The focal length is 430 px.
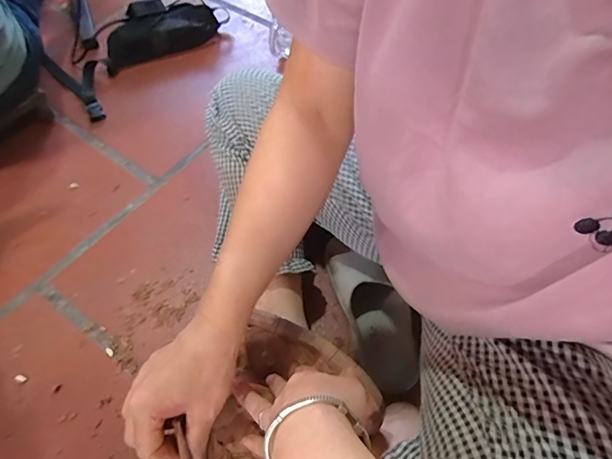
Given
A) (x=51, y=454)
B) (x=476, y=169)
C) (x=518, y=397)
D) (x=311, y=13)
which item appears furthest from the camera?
(x=51, y=454)

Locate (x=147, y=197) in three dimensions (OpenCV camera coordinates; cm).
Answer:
(-29.1, -5.8, 78.7)

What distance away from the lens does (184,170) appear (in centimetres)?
81.4

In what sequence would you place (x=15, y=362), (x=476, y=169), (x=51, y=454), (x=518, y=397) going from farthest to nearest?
1. (x=15, y=362)
2. (x=51, y=454)
3. (x=518, y=397)
4. (x=476, y=169)

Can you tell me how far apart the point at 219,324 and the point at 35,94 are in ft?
2.50

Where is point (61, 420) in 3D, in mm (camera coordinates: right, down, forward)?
(-331, 260, 560)

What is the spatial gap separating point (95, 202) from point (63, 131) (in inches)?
8.25

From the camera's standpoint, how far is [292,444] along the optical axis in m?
0.21

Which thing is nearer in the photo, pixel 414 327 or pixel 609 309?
pixel 609 309

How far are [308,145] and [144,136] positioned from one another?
24.91 inches

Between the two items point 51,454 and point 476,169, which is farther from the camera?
point 51,454

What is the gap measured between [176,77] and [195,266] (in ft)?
1.72

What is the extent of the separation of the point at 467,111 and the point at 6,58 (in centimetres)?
81.6

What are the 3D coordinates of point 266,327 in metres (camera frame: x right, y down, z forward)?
(-0.039, 0.096, 0.407)

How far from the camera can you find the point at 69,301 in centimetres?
66.3

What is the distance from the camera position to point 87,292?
67.0 cm

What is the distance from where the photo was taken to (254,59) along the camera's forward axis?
103.8 cm

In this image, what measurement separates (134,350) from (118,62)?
696 mm

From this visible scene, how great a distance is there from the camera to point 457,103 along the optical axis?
240mm

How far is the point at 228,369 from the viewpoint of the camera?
324 mm

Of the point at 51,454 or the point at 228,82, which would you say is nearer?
the point at 51,454

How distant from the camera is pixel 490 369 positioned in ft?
1.02

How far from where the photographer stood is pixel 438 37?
23.1 centimetres
